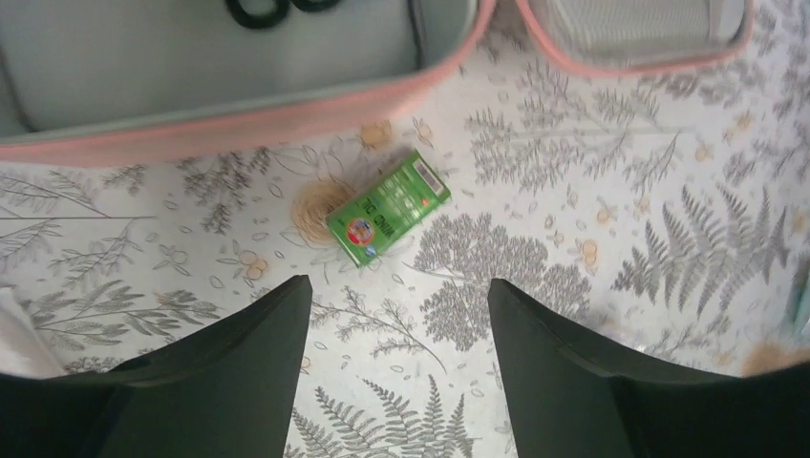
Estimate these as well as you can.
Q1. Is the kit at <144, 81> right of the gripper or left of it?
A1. left

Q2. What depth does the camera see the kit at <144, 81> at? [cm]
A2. 20.8 centimeters

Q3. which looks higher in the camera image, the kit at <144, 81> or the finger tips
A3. the kit at <144, 81>

